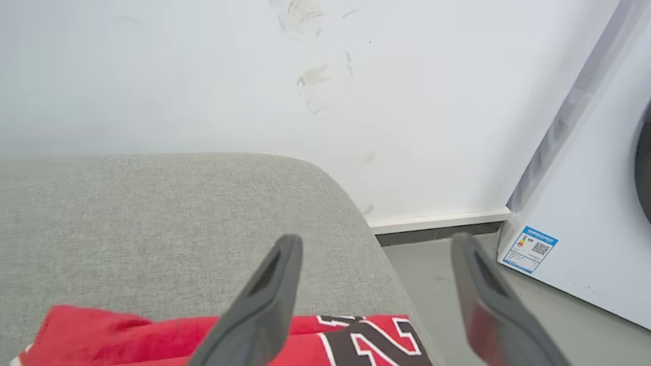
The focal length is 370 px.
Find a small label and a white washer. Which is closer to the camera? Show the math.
Small label: at (529, 249), depth ≈ 81.9 cm
White washer: at (649, 281), depth ≈ 73.3 cm
Comparison: 73.3 < 81.9
Closer: white washer
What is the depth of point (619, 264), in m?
0.742
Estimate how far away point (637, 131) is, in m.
0.605
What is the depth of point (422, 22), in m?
0.537
